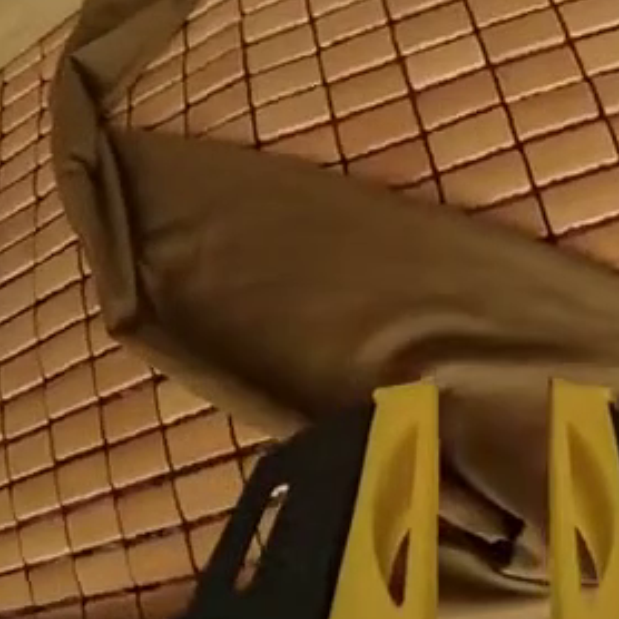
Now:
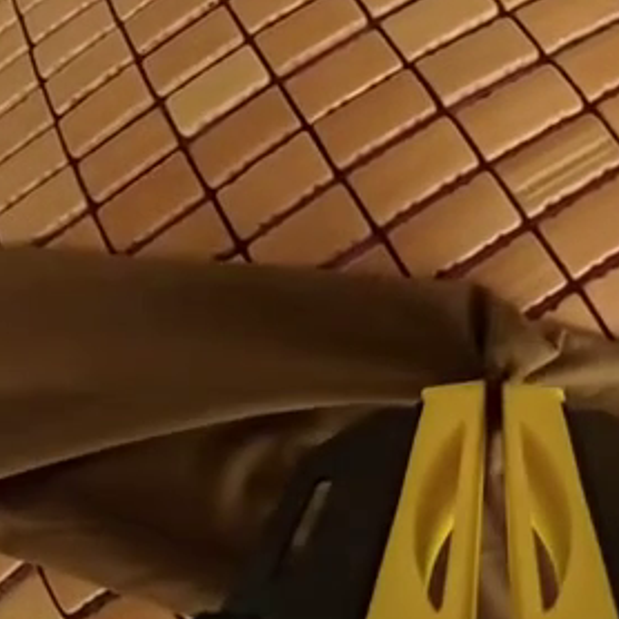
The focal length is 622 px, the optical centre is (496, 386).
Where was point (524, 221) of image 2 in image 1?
out of view
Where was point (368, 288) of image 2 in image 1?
[513, 231]
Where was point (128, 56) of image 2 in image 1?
[383, 19]
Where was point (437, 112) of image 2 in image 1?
[599, 117]
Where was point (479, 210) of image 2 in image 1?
[610, 191]
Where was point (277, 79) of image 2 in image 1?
[490, 64]
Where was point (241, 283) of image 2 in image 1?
[427, 210]
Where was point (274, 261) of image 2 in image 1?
[457, 193]
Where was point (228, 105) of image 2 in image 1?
[451, 75]
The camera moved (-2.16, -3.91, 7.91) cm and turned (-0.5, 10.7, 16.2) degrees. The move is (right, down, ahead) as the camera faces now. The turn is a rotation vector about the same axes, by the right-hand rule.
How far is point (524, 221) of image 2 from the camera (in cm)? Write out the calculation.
In image 1: out of view, so can't triangulate
Estimated depth ≈ 21.3 cm
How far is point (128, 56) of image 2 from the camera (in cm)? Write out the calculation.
In image 1: (383, 19)
Lens distortion: too large to triangulate
Estimated depth ≈ 22.0 cm
